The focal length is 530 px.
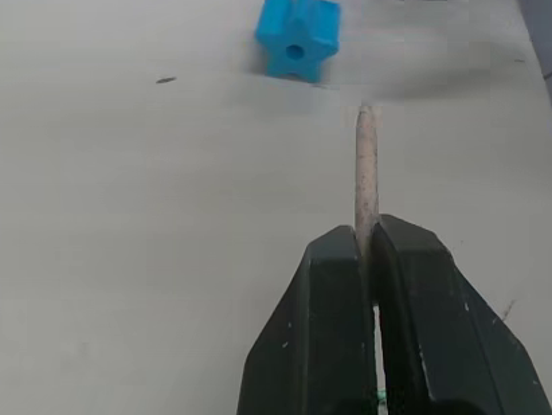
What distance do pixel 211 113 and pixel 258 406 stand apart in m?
0.156

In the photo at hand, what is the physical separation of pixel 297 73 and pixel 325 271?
0.152 m

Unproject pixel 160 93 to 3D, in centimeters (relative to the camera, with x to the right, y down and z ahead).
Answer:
(-4.5, -4.5, 21.1)

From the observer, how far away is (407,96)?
8.55 inches

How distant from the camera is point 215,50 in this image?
0.742 ft

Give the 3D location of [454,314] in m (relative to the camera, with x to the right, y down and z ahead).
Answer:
(0.023, 0.014, 0.066)

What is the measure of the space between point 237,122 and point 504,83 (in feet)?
0.396

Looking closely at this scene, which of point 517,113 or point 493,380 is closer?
point 493,380

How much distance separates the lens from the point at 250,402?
64 millimetres

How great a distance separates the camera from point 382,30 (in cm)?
24.0

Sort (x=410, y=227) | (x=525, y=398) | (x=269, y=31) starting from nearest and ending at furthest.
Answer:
(x=525, y=398), (x=410, y=227), (x=269, y=31)

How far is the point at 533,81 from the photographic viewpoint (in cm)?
23.0

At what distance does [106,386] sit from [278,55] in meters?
0.132

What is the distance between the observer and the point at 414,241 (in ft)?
0.262

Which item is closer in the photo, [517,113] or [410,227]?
[410,227]

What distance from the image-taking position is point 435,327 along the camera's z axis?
6.4cm

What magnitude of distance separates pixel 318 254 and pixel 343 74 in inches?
6.18

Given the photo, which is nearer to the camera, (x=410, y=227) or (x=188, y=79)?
(x=410, y=227)

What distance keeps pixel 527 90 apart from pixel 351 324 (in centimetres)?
20.2

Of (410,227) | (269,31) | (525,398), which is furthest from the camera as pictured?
(269,31)

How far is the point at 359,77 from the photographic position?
0.222 metres

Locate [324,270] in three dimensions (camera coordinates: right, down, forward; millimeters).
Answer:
(7, 9, 75)

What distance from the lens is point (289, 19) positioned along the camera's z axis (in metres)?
0.198
